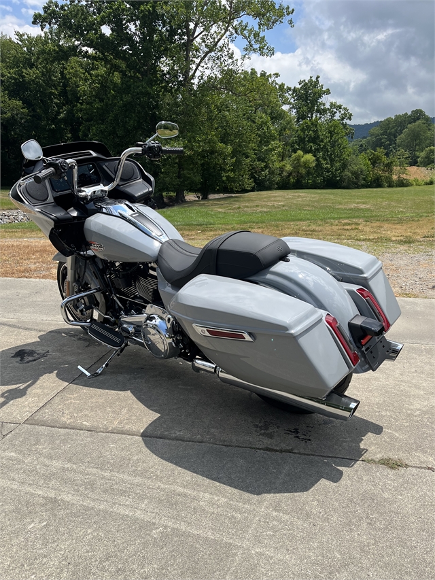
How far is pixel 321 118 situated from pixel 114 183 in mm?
57900

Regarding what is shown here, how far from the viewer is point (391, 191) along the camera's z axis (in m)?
37.4

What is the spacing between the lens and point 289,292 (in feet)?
8.78

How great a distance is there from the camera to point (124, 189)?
4.05 m

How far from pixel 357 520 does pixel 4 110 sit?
3979 centimetres

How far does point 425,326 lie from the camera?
4621mm

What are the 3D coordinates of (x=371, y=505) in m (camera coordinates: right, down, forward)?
(0.72, 1.01, 2.27)

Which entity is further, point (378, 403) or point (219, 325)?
point (378, 403)

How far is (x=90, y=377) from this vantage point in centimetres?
365

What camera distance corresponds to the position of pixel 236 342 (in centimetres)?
250

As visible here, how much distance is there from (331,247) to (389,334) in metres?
1.55

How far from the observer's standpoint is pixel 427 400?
321 cm

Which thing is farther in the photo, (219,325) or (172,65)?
(172,65)

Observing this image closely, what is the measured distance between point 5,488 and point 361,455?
6.14 feet

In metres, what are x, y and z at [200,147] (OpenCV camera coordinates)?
(-0.88, -7.25, 24.55)

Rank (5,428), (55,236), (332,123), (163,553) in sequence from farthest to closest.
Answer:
(332,123) → (55,236) → (5,428) → (163,553)

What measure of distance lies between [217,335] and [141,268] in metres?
1.19

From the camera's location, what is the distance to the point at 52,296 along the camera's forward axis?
5766 mm

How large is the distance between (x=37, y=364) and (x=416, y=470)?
2860 mm

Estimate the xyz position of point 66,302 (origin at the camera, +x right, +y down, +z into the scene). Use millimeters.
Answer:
(-1200, 102, 3836)

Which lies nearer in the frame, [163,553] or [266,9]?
[163,553]

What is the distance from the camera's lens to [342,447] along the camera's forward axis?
8.95 ft

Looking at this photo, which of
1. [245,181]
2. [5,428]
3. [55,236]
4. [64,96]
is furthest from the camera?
[64,96]
